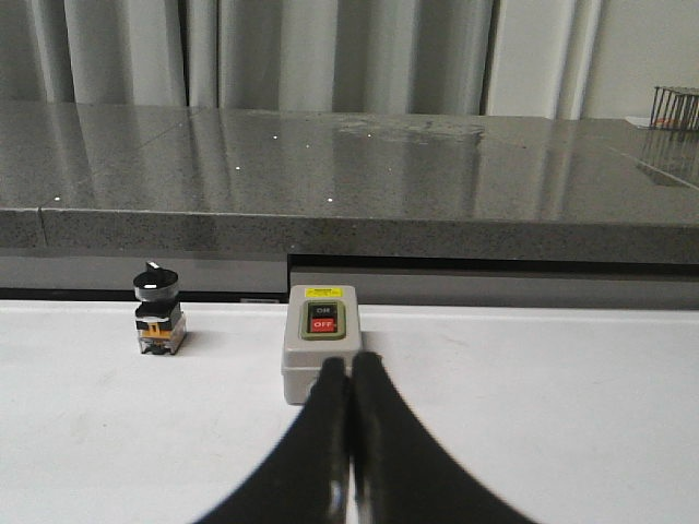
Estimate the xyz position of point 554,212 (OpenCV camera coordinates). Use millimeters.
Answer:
(203, -36, 526)

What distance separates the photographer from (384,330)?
50.2 centimetres

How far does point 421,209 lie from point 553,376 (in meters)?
0.192

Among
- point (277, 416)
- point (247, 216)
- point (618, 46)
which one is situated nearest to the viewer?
point (277, 416)

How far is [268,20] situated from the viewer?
1066 mm

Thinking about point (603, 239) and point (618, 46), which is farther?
point (618, 46)

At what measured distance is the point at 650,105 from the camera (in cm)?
107.6

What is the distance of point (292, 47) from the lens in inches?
42.88

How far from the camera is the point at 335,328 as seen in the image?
404 millimetres

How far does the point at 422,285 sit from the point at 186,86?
2.483 feet

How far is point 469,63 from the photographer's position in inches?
42.36

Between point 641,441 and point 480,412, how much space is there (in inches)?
4.32

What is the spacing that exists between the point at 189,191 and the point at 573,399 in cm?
40.6

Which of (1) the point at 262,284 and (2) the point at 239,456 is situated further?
(1) the point at 262,284

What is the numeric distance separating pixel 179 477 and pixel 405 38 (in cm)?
94.8

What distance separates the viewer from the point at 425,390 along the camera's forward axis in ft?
1.387

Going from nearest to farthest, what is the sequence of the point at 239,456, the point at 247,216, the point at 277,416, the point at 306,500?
the point at 306,500
the point at 239,456
the point at 277,416
the point at 247,216

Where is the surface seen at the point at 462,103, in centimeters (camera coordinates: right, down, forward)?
(23.9, -30.0, 110.8)

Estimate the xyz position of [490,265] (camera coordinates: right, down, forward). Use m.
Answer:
(0.145, 0.016, 0.539)

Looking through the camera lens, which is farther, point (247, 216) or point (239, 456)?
point (247, 216)

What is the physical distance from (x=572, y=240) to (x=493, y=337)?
0.387ft

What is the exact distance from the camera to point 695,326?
1.720 feet

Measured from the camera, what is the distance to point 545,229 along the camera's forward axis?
500mm
